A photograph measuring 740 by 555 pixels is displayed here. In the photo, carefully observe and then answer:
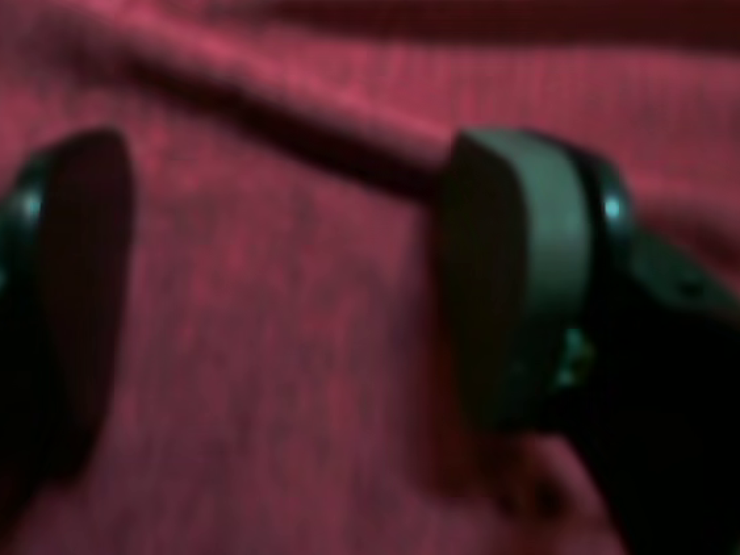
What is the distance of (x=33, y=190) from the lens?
0.076 meters

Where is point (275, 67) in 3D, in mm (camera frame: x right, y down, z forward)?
(-17, -37, 122)

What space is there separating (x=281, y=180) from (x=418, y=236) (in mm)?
26

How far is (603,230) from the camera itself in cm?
8.3

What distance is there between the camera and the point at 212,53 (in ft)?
0.391

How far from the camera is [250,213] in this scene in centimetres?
12.1

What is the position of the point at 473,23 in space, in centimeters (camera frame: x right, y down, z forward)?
(1.9, -4.8, 13.3)

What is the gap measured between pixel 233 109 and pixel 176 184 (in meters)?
0.016

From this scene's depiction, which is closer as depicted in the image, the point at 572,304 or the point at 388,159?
the point at 572,304

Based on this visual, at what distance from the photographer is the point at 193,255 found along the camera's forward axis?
0.386 feet

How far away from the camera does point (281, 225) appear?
0.122 m

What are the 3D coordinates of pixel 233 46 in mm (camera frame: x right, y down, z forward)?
(-24, -41, 123)

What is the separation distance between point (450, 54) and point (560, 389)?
2.75 inches

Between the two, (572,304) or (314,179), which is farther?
(314,179)

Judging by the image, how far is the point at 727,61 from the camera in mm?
144

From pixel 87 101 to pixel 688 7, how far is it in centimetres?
11.5

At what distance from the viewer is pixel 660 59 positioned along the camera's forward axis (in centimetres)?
14.2

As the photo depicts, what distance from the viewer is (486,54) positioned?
0.135 meters

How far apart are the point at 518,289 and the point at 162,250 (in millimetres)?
61

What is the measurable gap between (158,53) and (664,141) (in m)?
0.095

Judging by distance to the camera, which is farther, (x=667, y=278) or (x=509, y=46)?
(x=509, y=46)
